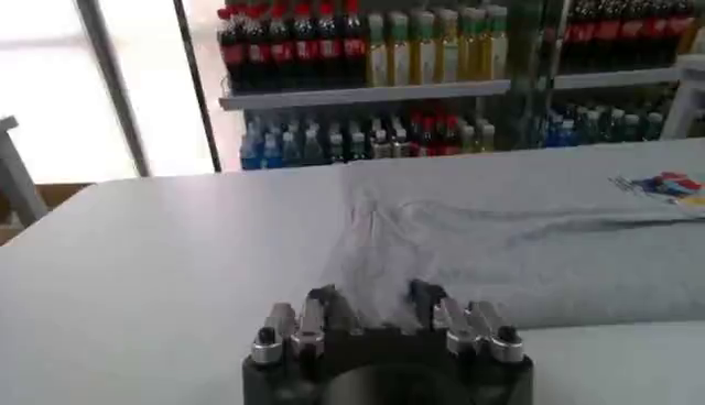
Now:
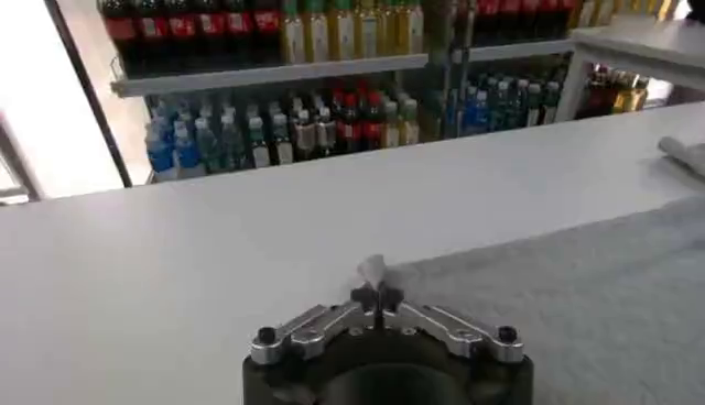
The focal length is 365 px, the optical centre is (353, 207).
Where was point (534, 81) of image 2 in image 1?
[632, 112]
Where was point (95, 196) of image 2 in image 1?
[196, 180]
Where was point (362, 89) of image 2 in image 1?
[441, 114]
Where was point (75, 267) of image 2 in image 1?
[176, 228]
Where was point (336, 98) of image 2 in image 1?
[414, 121]
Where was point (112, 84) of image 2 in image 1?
[220, 99]
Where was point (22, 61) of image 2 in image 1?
[157, 81]
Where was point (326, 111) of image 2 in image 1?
[403, 132]
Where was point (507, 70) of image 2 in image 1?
[599, 100]
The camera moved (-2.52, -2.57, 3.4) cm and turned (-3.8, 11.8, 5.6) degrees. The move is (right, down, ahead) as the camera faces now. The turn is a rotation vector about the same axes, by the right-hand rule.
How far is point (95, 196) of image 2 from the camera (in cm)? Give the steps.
Match in image 1: (196, 180)
Lens distortion: small
Corrected for the turn = (196, 180) rotated by (3.8, -11.8, -5.6) degrees = (92, 172)
Shift in y = 172 − 196 = -24 px
Pixels from centre = 172 − 207 = -35 px
Depth = (focal length × move down − pixels from centre × move ahead) ÷ shift = (365 × (-2.57) − (-35) × 3.4) ÷ (-24) = (-938.05 − (-119)) ÷ (-24) = -819.05 ÷ (-24) = 34.1 cm
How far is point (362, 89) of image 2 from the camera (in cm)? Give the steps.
Match in image 1: (441, 114)
Lens distortion: small
Corrected for the turn = (441, 114) rotated by (3.8, -11.8, -5.6) degrees = (355, 86)
Shift in x = 355 − 362 = -7 px, too small to triangulate
Depth ≈ 121.5 cm
